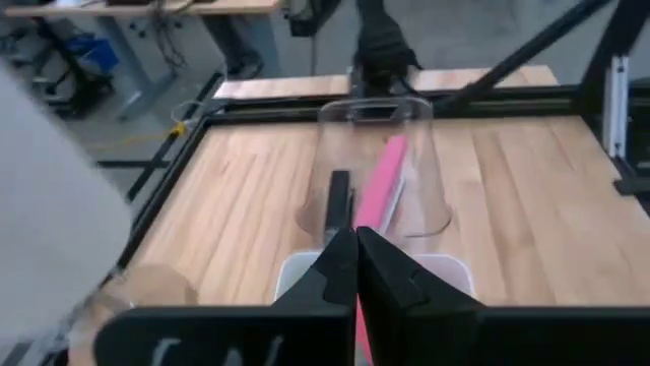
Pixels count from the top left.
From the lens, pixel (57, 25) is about 250.5 centimeters away.
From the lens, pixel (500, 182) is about 50.6 centimeters away.
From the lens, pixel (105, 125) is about 259.3 centimeters away.
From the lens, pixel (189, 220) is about 53.9 centimeters away.
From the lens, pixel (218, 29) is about 244.5 centimeters away.
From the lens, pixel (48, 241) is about 23.4 centimeters away.
